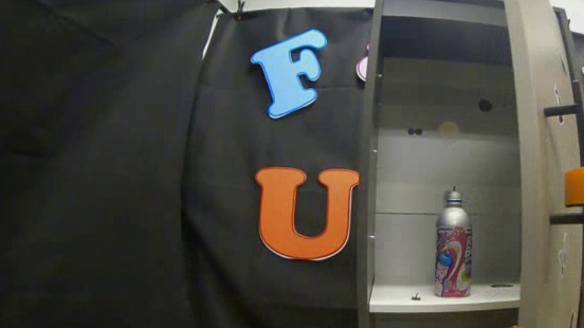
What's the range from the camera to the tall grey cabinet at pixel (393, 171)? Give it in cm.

72.1

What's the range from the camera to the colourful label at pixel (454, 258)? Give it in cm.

45.7

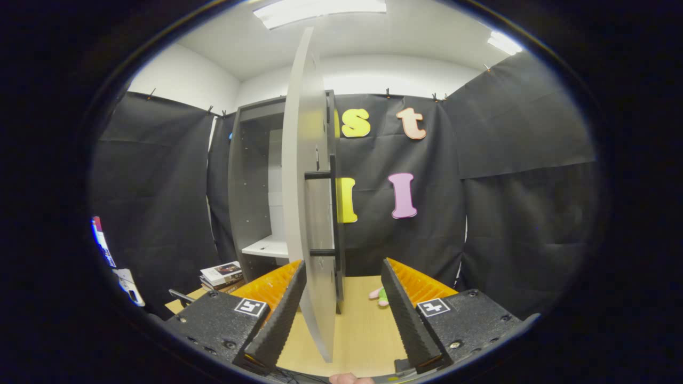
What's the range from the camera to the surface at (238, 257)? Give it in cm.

48.6

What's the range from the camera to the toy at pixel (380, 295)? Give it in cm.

62.8

